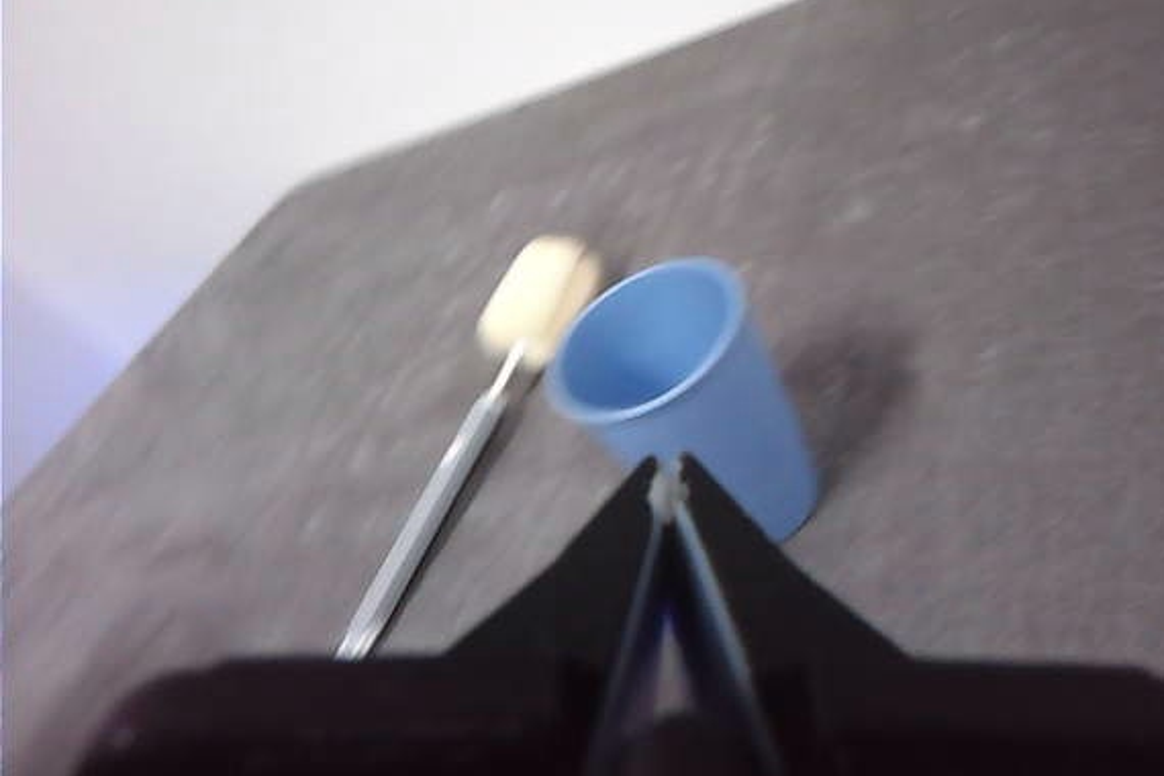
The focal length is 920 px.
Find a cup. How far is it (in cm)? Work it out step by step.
Position in the image: (664, 370)
Endpoints: (597, 298), (818, 489)
Apparent size = √((818 − 597)² + (489 − 298)²) = 292 px
Actual size ≈ 12.1 cm
Distance from the camera = focal length × actual size / apparent size = 920 × 12.1 / 292 = 38.1 cm
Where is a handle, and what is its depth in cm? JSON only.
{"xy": [382, 595], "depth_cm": 45.8}
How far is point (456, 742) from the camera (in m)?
0.053
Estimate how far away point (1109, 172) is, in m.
0.443
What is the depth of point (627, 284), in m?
0.374
